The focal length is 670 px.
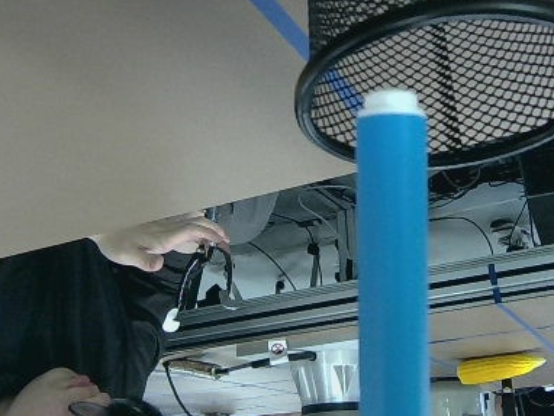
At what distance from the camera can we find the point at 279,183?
1.588 feet

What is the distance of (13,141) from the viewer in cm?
41.7

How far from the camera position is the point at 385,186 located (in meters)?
0.123

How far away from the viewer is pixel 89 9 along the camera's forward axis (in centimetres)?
30.1

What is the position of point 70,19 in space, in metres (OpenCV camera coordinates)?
(-0.093, -0.086, 0.307)

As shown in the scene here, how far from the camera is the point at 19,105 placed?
37.8cm

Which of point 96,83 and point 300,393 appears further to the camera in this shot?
point 300,393

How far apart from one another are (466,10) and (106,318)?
1.036 metres

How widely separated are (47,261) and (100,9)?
0.820 meters

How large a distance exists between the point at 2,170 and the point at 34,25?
171 mm

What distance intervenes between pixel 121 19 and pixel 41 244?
0.330m

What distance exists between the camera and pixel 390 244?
12.4cm

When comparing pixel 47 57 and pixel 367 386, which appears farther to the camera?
pixel 47 57

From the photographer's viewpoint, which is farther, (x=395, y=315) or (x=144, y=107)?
(x=144, y=107)

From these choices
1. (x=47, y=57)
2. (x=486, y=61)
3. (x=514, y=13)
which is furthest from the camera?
(x=47, y=57)

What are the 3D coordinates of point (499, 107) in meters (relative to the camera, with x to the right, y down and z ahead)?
(0.077, -0.034, 0.224)

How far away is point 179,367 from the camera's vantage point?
1338 mm

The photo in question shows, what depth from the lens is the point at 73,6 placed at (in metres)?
0.299

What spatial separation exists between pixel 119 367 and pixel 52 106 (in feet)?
2.689

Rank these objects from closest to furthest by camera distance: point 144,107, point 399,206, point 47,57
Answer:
point 399,206 → point 47,57 → point 144,107

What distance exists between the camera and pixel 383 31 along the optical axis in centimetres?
15.6

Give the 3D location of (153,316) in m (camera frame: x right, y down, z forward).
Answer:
(-0.212, 0.186, 1.194)
